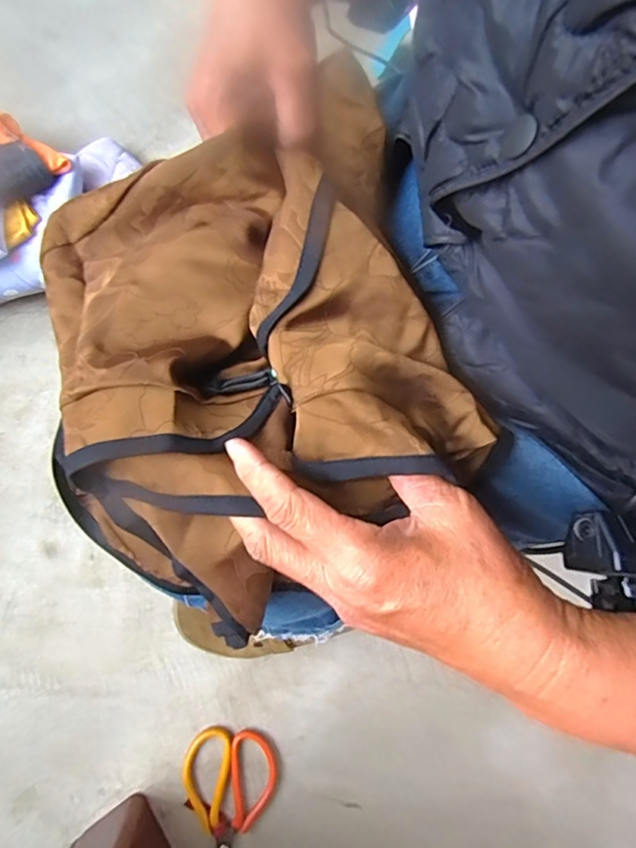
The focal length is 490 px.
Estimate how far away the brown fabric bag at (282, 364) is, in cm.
28.7
